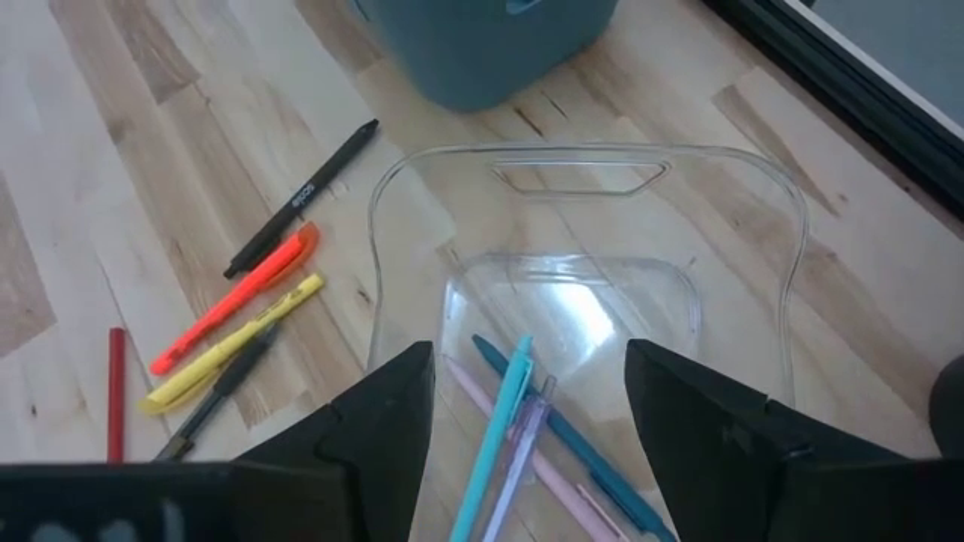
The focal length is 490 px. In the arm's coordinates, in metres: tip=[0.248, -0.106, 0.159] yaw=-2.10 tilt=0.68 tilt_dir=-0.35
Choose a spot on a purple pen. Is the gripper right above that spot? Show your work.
Purple pen: pixel (536, 408)
Going straight down, the gripper lands at: (546, 398)
Gap right in the image ≈ -0.005 m
Gap up in the image ≈ -0.006 m
Image right, in the arm's axes = (cos(yaw), sin(yaw)) = (cos(-2.10), sin(-2.10)) = (-0.505, -0.863)
Image up, in the arm's axes = (-sin(yaw), cos(yaw)) = (0.863, -0.505)
Move = gap right × image right + gap up × image up = -0.005 × (-0.505, -0.863) + (-0.006) × (0.863, -0.505) = (-0.003, 0.007) m
New position = tip + move = (0.248, -0.106) + (-0.003, 0.007) = (0.245, -0.099) m
Distance to move = √((-0.003)² + 0.007²) = 0.008 m
Lined up (within 0.02 m)? 0.008 < 0.02, so yes
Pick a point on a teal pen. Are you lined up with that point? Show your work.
Teal pen: pixel (514, 386)
Going straight down, the gripper lands at: (546, 398)
Gap right in the image ≈ -0.016 m
Gap up in the image ≈ 0.006 m
Image right, in the arm's axes = (cos(yaw), sin(yaw)) = (cos(-2.10), sin(-2.10)) = (-0.505, -0.863)
Image up, in the arm's axes = (-sin(yaw), cos(yaw)) = (0.863, -0.505)
Move = gap right × image right + gap up × image up = -0.016 × (-0.505, -0.863) + 0.006 × (0.863, -0.505) = (0.013, 0.011) m
New position = tip + move = (0.248, -0.106) + (0.013, 0.011) = (0.261, -0.095) m
Distance to move = √(0.013² + 0.011²) = 0.017 m
Lined up (within 0.02 m)? 0.017 < 0.02, so yes
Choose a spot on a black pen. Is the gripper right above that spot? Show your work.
Black pen: pixel (265, 240)
Going straight down, the gripper lands at: (546, 398)
Gap right in the image ≈ -0.181 m
Gap up in the image ≈ 0.103 m
Image right, in the arm's axes = (cos(yaw), sin(yaw)) = (cos(-2.10), sin(-2.10)) = (-0.505, -0.863)
Image up, in the arm's axes = (-sin(yaw), cos(yaw)) = (0.863, -0.505)
Move = gap right × image right + gap up × image up = -0.181 × (-0.505, -0.863) + 0.103 × (0.863, -0.505) = (0.180, 0.104) m
New position = tip + move = (0.248, -0.106) + (0.180, 0.104) = (0.428, -0.002) m
Distance to move = √(0.180² + 0.104²) = 0.208 m
Lined up (within 0.02 m)? 0.208 ≥ 0.02, so no
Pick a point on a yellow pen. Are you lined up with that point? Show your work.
Yellow pen: pixel (172, 393)
Going straight down, the gripper lands at: (546, 398)
Gap right in the image ≈ -0.227 m
Gap up in the image ≈ 0.003 m
Image right, in the arm's axes = (cos(yaw), sin(yaw)) = (cos(-2.10), sin(-2.10)) = (-0.505, -0.863)
Image up, in the arm's axes = (-sin(yaw), cos(yaw)) = (0.863, -0.505)
Move = gap right × image right + gap up × image up = -0.227 × (-0.505, -0.863) + 0.003 × (0.863, -0.505) = (0.117, 0.194) m
New position = tip + move = (0.248, -0.106) + (0.117, 0.194) = (0.365, 0.088) m
Distance to move = √(0.117² + 0.194²) = 0.227 m
Lined up (within 0.02 m)? 0.227 ≥ 0.02, so no
